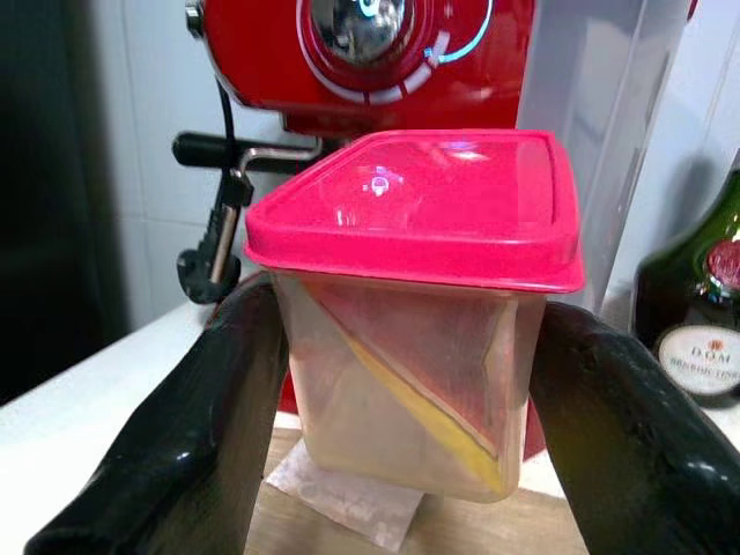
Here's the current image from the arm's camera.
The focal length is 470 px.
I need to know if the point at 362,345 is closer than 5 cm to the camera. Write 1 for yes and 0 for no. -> 0
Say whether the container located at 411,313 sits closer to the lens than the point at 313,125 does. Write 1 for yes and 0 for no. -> 1
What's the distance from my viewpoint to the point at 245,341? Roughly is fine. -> 8 cm
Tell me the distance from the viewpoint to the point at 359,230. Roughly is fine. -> 8 cm
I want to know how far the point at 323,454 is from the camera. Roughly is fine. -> 12 cm
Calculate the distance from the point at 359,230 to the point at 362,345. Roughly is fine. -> 3 cm
